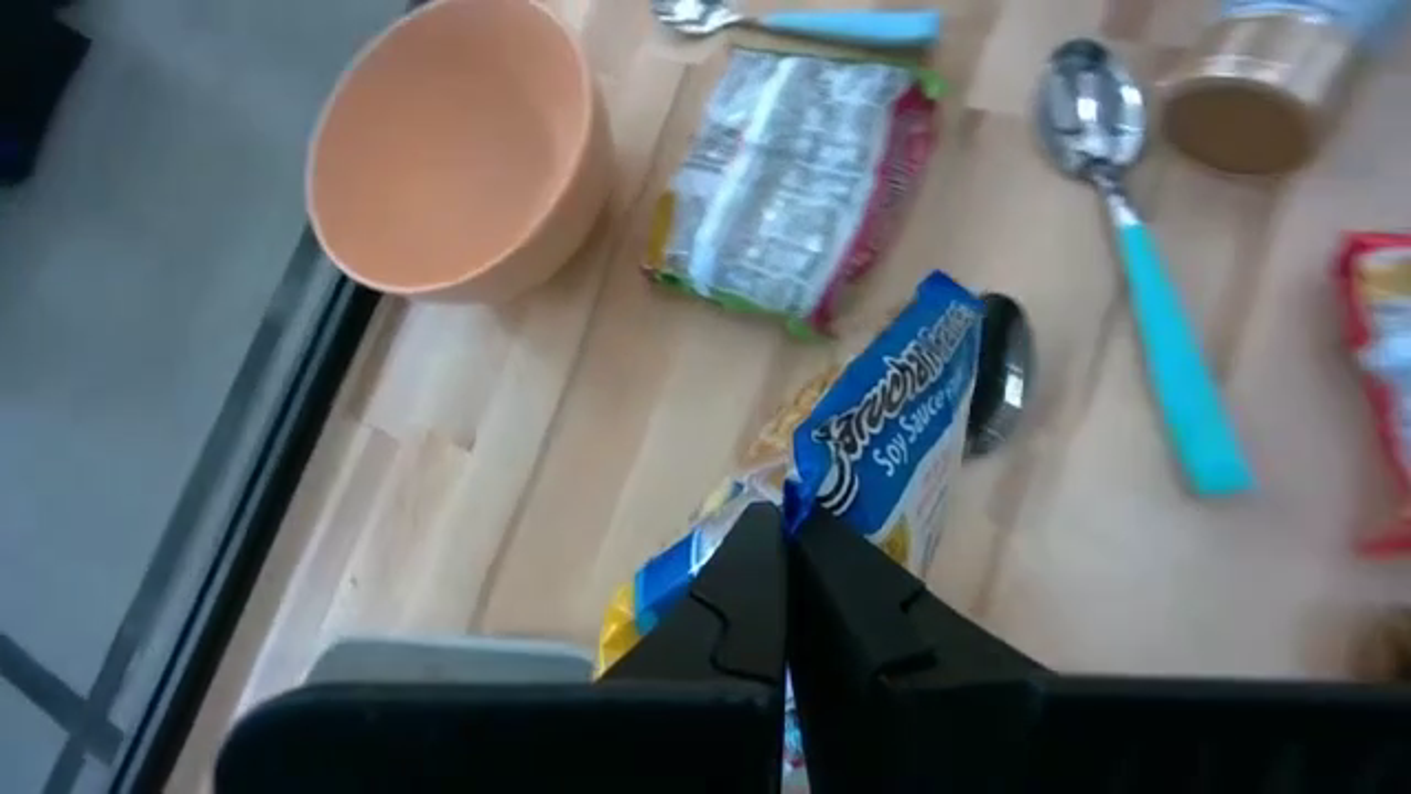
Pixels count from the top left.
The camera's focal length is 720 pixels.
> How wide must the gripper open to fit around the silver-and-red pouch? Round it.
About 10 centimetres.
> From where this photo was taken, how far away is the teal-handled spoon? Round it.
About 28 centimetres.
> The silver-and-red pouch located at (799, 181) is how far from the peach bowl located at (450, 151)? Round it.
About 19 centimetres.
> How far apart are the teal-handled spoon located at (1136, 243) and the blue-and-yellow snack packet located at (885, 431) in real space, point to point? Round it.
About 22 centimetres.
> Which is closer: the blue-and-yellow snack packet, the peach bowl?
The blue-and-yellow snack packet.
